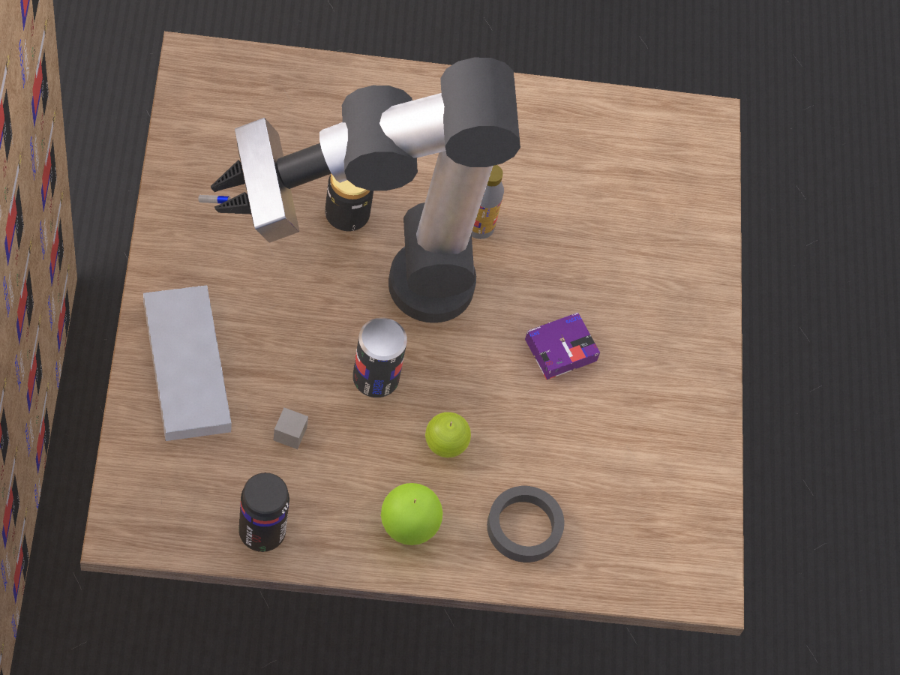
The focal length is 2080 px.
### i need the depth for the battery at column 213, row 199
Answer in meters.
2.77 metres

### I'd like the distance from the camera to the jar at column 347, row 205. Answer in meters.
2.98 metres

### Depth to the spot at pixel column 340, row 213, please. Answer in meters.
3.00 metres

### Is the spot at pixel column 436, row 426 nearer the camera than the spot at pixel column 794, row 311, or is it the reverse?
the spot at pixel column 436, row 426

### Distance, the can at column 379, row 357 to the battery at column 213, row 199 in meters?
0.31 metres

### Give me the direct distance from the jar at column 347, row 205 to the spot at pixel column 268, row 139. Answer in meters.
0.25 metres

